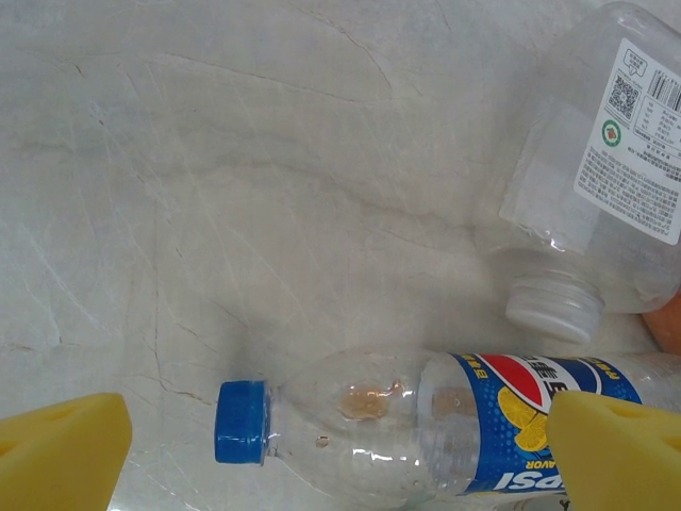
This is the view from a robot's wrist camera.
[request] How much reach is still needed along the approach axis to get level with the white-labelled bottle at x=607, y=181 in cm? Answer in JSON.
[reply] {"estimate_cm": 11.6}
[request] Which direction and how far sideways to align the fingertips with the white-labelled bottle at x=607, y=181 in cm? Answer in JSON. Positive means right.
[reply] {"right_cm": 12.4}
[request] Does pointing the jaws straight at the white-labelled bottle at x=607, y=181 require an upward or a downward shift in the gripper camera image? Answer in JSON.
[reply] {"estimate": "up"}
